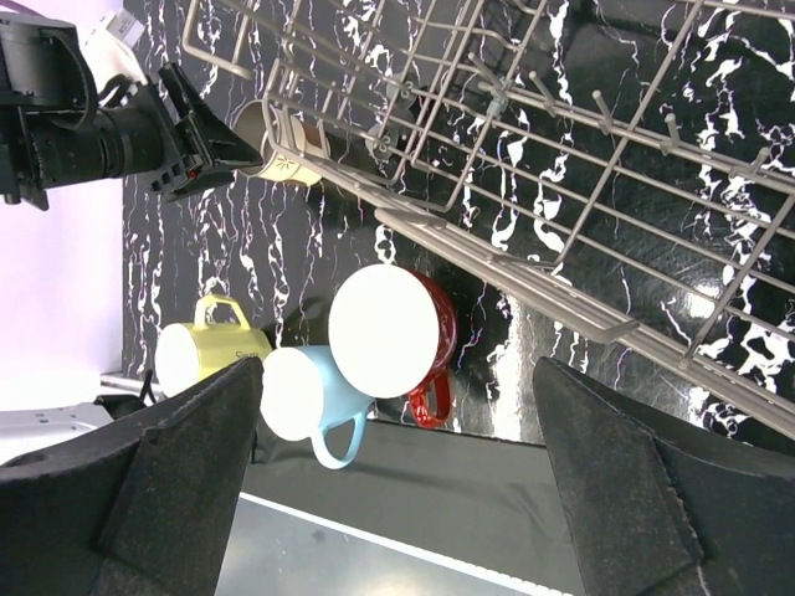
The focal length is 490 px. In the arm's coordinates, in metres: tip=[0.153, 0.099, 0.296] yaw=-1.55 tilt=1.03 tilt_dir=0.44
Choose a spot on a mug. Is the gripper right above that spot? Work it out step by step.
Mug: pixel (307, 397)
Spot straight below the gripper: (604, 335)
Error right in the image: about -0.226 m
Error up in the image: about -0.053 m
Image right, in the arm's axes = (cos(yaw), sin(yaw)) = (cos(-1.55), sin(-1.55)) = (0.021, -1.000)
Image up, in the arm's axes = (-sin(yaw), cos(yaw)) = (1.000, 0.021)
Move = error right * image right + error up * image up = -0.226 * (0.021, -1.000) + (-0.053) * (1.000, 0.021) = (-0.058, 0.225) m
Target = tip + move = (0.153, 0.099) + (-0.058, 0.225) = (0.095, 0.324) m
Length of the move = sqrt((-0.058)^2 + 0.225^2) = 0.232 m
Lined up (within 0.02 m)? 0.232 >= 0.02, so no
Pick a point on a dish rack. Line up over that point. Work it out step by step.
Dish rack: pixel (401, 130)
Spot straight below the gripper: (604, 335)
Error right in the image: about -0.184 m
Error up in the image: about 0.202 m
Image right, in the arm's axes = (cos(yaw), sin(yaw)) = (cos(-1.55), sin(-1.55)) = (0.021, -1.000)
Image up, in the arm's axes = (-sin(yaw), cos(yaw)) = (1.000, 0.021)
Move = error right * image right + error up * image up = -0.184 * (0.021, -1.000) + 0.202 * (1.000, 0.021) = (0.198, 0.188) m
Target = tip + move = (0.153, 0.099) + (0.198, 0.188) = (0.351, 0.287) m
Length of the move = sqrt(0.198^2 + 0.188^2) = 0.273 m
Lined up before moving (within 0.02 m)? 0.273 >= 0.02, so no
